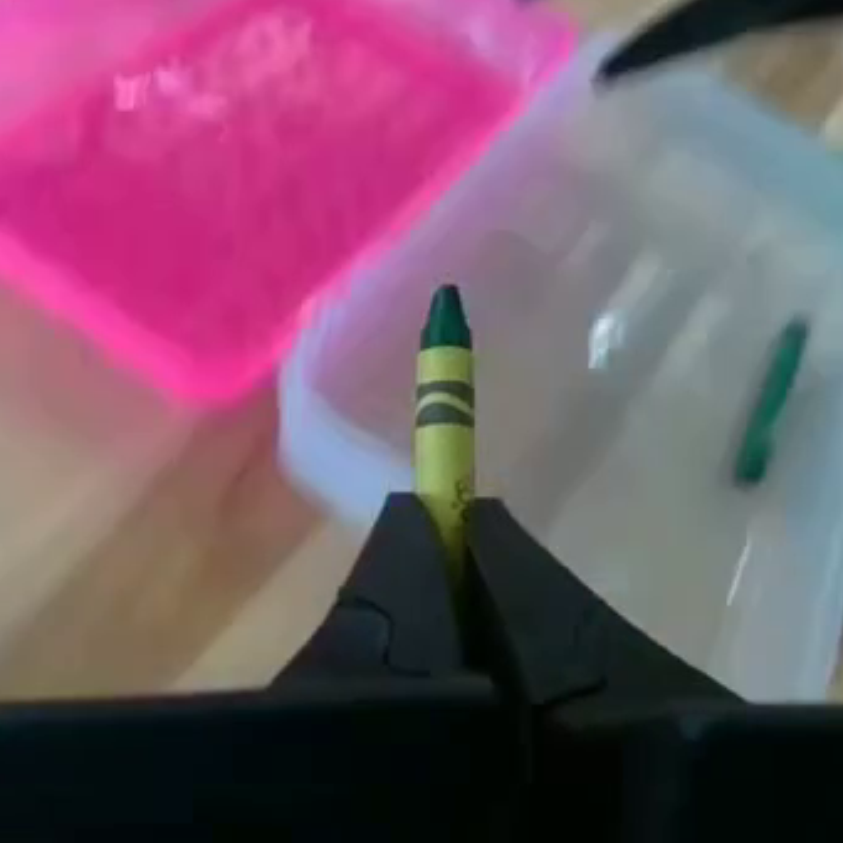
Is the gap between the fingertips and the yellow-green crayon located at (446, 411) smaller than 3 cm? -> Yes.
